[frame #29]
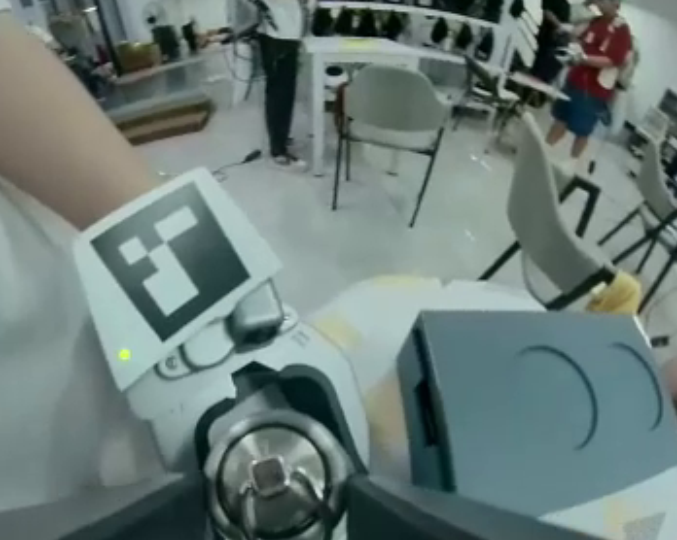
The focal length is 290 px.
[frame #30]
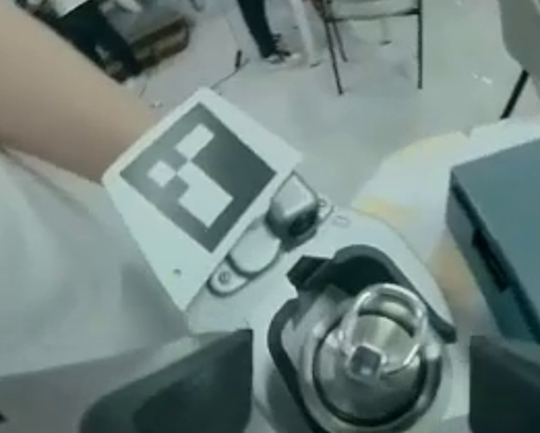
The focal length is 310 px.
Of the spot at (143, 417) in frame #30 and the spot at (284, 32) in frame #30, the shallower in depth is the spot at (143, 417) in frame #30.
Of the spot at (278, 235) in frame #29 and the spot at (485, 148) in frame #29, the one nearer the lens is the spot at (278, 235) in frame #29.
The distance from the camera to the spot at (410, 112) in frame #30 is 4.3 feet.
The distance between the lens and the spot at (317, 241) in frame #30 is 0.6 feet.
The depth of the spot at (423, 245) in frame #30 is 0.8 feet.
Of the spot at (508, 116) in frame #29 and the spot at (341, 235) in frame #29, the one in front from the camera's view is the spot at (341, 235) in frame #29.
